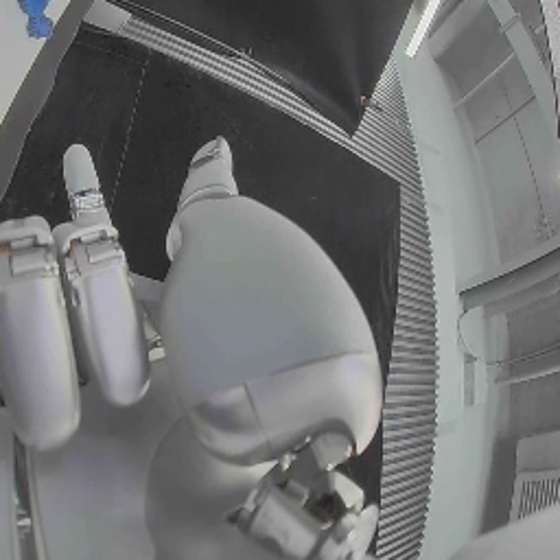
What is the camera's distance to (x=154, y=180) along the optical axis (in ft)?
2.41

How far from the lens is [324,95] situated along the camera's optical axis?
114.7 centimetres

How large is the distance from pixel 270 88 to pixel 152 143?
0.55 metres

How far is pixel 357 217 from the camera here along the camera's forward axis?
1.14m

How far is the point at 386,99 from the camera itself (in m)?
1.53

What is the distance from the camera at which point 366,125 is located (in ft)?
4.39

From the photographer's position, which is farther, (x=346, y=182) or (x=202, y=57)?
(x=346, y=182)

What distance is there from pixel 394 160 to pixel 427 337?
0.67 metres

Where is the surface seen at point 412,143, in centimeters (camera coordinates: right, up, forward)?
(77.9, 55.5, 157.2)

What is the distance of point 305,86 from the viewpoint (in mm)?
1104

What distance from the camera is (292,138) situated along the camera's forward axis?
1.02 meters

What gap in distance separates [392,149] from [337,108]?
15.77 inches

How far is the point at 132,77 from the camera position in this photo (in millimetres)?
694

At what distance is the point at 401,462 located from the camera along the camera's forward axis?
113.6 cm

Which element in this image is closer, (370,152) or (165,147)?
(165,147)

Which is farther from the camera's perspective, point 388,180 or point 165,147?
point 388,180

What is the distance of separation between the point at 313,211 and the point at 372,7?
26.61 inches

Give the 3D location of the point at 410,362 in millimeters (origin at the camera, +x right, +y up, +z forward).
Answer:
(539, -280, 1213)

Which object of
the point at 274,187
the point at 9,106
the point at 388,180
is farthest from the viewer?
the point at 388,180

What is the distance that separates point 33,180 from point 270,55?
2.957 feet

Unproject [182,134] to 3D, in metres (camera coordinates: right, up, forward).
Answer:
(-0.277, 0.341, 0.787)

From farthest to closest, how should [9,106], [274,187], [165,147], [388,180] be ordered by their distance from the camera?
1. [388,180]
2. [274,187]
3. [165,147]
4. [9,106]

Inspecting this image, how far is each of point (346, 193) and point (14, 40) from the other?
1.10 metres
